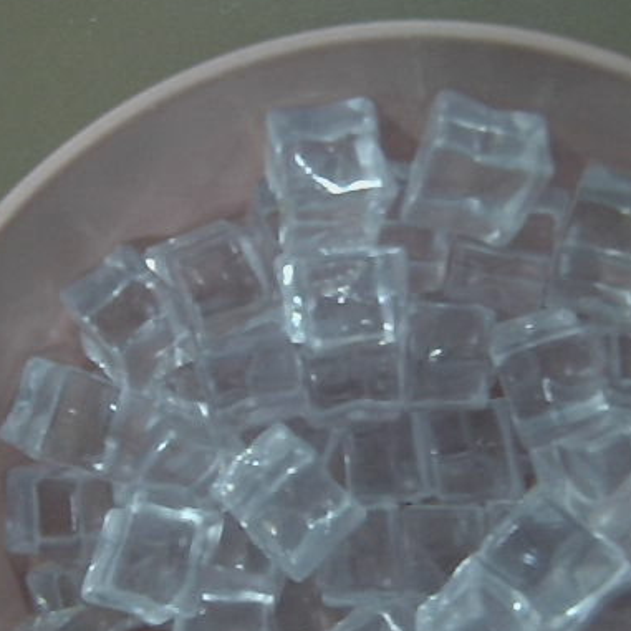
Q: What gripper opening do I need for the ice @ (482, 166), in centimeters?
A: The true width of the ice @ (482, 166) is 3 cm.
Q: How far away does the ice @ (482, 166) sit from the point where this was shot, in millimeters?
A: The ice @ (482, 166) lies at roughly 158 mm from the camera.
